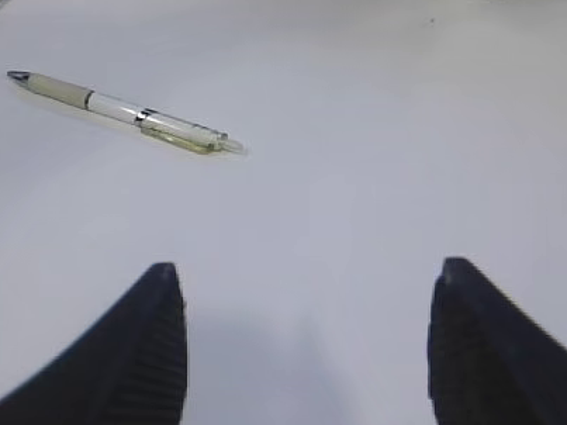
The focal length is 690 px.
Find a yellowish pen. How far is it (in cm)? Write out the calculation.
Position in the image: (120, 110)
Opposite edges: (8, 78), (240, 152)
Apparent span = √((240 − 8)² + (152 − 78)²) = 244 px
Physical span ≈ 14.8 cm
Distance = focal length × physical span ÷ apparent span = 690 × 14.8 ÷ 244 = 41.9 cm
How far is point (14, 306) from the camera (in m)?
0.340
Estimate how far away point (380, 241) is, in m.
0.374
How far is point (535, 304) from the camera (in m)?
0.360
